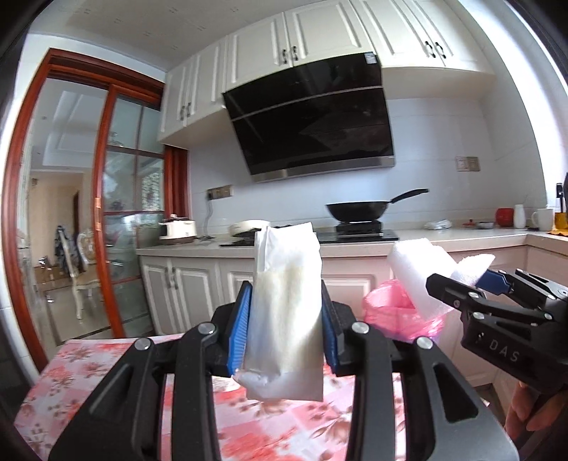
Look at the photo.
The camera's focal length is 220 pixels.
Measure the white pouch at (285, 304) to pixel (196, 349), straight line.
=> Approximately 49 mm
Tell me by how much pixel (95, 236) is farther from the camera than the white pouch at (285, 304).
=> Approximately 972 mm
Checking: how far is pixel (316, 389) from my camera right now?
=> Approximately 80 mm
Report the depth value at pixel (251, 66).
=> Approximately 1052 mm
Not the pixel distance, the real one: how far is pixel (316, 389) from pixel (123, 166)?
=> Approximately 1846 mm
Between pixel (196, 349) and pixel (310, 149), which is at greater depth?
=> Pixel (310, 149)
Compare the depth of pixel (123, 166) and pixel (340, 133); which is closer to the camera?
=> Pixel (340, 133)
